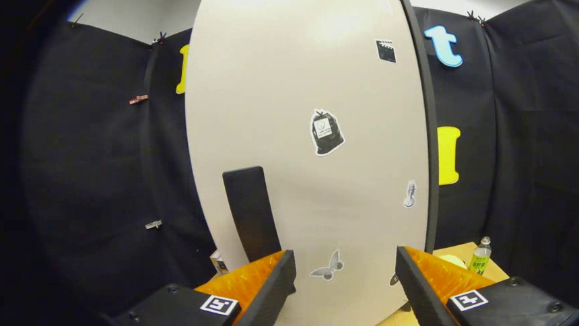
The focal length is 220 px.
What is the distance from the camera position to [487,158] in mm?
811

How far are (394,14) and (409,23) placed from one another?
4.5 centimetres

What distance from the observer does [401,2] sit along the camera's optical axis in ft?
0.98

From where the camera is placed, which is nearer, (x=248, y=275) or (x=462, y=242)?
(x=248, y=275)

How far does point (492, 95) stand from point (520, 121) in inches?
9.31

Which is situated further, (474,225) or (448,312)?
(474,225)

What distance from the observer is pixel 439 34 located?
0.74m

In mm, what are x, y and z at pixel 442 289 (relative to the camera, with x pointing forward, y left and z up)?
(70, -68, -73)

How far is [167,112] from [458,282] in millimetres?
1153

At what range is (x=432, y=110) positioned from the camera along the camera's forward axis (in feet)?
1.09

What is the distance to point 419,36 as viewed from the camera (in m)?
0.31

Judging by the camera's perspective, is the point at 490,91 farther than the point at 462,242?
No

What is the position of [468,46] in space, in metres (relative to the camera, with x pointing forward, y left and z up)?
(0.725, -0.905, 0.738)

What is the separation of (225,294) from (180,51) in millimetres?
1197

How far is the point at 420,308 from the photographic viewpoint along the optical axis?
0.241 feet

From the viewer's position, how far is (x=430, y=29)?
0.75 metres

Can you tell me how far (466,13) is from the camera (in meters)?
0.68

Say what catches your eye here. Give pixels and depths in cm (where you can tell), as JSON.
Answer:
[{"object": "square black-and-white coded marker", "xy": [220, 305], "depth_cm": 7.5}, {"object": "bottle", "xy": [481, 255], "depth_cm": 45.3}, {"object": "cabinet door", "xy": [311, 164]}]
